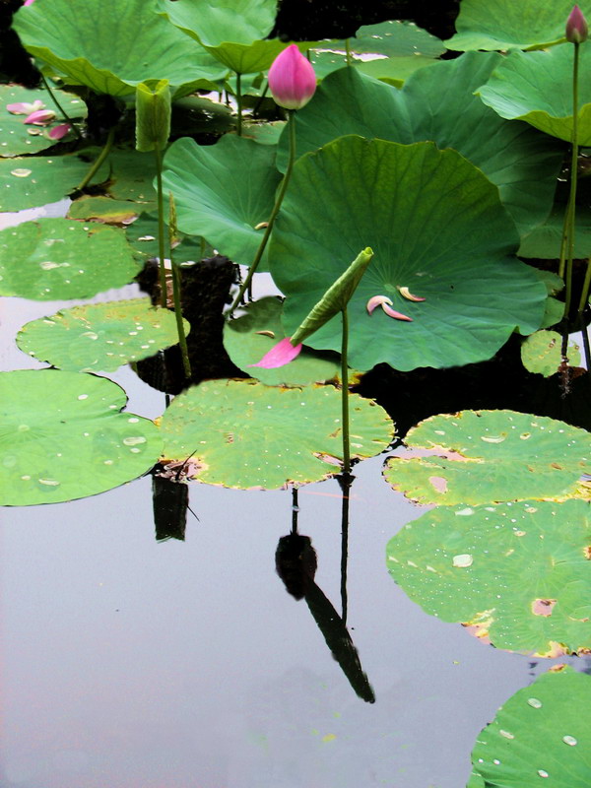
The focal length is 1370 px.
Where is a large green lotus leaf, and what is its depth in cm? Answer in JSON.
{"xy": [443, 125], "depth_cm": 227.7}
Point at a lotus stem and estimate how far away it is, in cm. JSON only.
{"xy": [272, 216], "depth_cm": 211.0}
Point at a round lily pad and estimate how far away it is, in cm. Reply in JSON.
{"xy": [411, 254], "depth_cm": 210.0}
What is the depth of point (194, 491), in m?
1.798
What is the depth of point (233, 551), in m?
1.711
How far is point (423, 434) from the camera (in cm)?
188.5
